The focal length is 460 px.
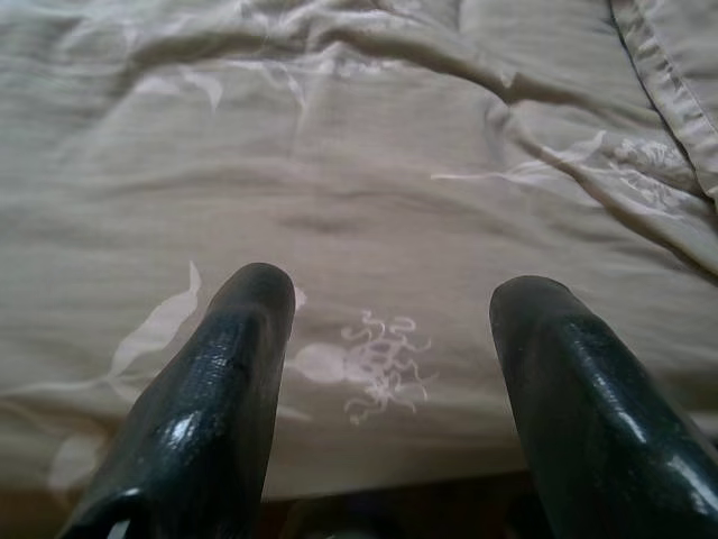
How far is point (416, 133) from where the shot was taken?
315 mm

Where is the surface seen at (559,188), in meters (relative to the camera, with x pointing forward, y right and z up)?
(0.309, 0.134, 0.057)

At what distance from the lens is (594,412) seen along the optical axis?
0.062 meters

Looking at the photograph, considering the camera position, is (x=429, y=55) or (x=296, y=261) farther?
(x=429, y=55)

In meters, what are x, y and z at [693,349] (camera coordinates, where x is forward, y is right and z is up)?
(0.278, 0.203, -0.048)

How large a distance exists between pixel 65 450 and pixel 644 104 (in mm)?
445

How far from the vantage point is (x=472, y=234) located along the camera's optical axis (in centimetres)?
28.7

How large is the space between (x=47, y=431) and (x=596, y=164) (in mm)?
370

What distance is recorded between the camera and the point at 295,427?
241 mm

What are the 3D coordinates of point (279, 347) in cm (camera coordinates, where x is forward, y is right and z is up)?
(9.2, -1.7, -1.6)

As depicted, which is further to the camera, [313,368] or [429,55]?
[429,55]

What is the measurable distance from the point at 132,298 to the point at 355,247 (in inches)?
5.01

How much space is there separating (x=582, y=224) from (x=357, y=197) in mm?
151

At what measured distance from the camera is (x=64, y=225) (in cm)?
25.9

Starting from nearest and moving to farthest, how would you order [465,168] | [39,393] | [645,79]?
[39,393]
[465,168]
[645,79]

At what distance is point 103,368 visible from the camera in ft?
0.763

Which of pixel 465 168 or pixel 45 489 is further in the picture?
pixel 465 168

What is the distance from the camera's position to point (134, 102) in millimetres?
299

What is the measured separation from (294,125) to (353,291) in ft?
0.414

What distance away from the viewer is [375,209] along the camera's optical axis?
0.285 metres

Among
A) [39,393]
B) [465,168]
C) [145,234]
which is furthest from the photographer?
[465,168]

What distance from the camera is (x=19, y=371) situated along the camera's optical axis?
0.227 metres

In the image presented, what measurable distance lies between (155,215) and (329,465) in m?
0.176
